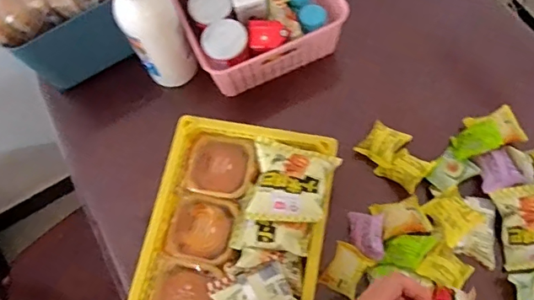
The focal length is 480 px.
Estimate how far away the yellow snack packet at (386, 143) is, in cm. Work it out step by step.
Edge pixels: (353, 149), (412, 137)
Real span ≈ 9.1 cm
Apparent span = √((412 - 353)² + (149 - 137)²) = 60 px
Distance = focal length × real span / apparent span = 480 × 9.1 / 60 = 72.8 cm
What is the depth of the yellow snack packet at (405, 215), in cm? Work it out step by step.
Edge pixels: (383, 237), (433, 226)
Real span ≈ 7.3 cm
Apparent span = √((433 - 383)² + (237 - 226)²) = 51 px
Distance = focal length × real span / apparent span = 480 × 7.3 / 51 = 68.7 cm
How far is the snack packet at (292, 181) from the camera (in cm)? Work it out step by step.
Edge pixels: (254, 148), (341, 161)
Real span ≈ 11.5 cm
Apparent span = √((341 - 254)² + (161 - 148)²) = 88 px
Distance = focal length × real span / apparent span = 480 × 11.5 / 88 = 62.7 cm
